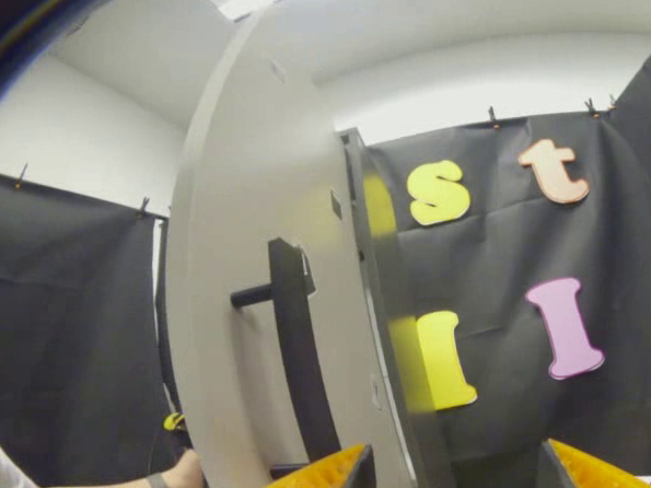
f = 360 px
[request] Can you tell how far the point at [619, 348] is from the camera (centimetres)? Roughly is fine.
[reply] 57 cm
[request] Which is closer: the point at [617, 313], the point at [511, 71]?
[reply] The point at [617, 313]
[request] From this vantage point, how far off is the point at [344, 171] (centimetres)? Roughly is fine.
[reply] 53 cm
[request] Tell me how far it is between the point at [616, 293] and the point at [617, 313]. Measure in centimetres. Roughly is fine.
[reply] 6 cm
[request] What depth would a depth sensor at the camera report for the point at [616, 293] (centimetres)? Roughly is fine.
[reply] 63 cm
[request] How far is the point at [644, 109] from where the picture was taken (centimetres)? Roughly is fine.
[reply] 60 cm
